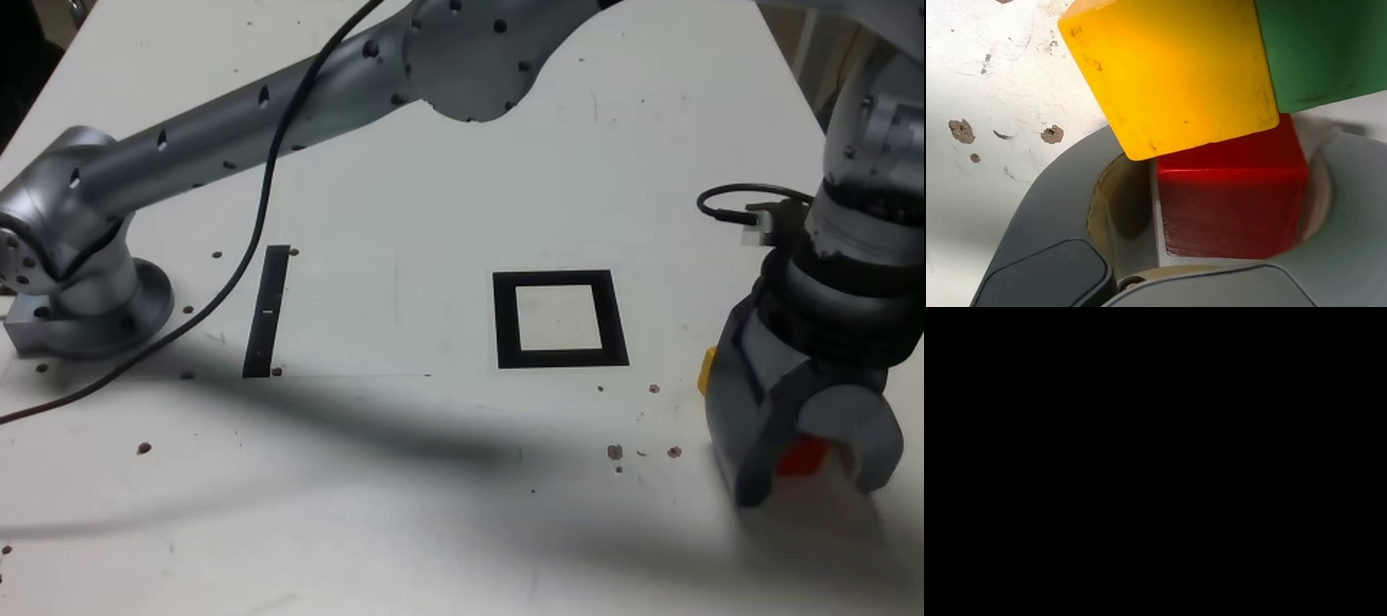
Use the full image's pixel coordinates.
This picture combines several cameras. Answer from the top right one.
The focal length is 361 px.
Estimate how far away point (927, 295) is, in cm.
24.9
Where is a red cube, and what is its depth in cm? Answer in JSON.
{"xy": [1231, 204], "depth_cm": 10.6}
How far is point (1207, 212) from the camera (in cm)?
11.0
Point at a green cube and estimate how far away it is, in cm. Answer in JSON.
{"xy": [1343, 10], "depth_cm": 6.8}
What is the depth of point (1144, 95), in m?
0.084
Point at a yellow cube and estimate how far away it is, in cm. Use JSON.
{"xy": [1173, 52], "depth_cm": 7.7}
